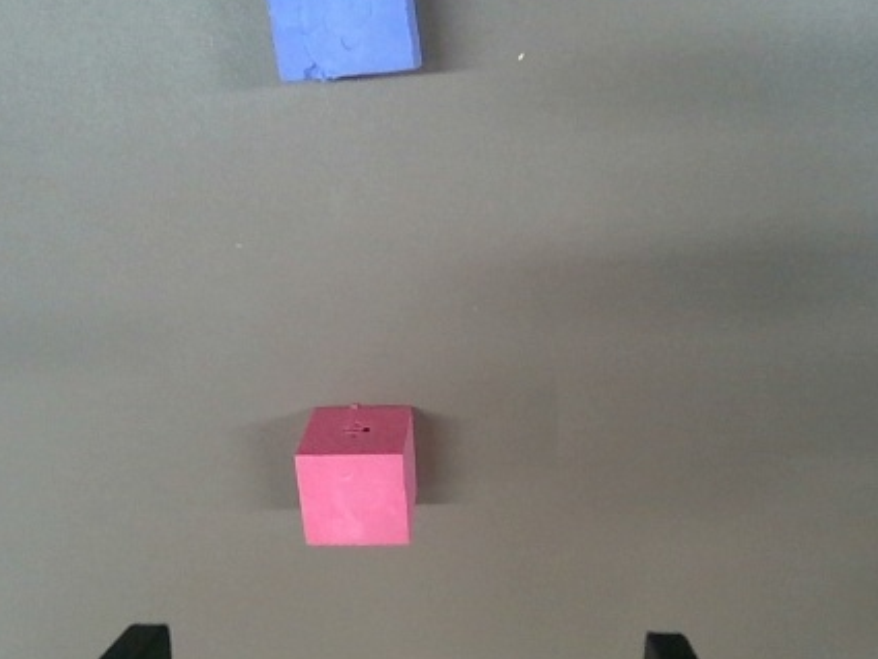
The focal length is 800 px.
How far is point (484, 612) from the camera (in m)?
0.55
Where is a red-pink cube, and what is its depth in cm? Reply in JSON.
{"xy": [352, 478], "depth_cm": 44.0}
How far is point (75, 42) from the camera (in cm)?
40.7
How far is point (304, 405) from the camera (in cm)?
48.7
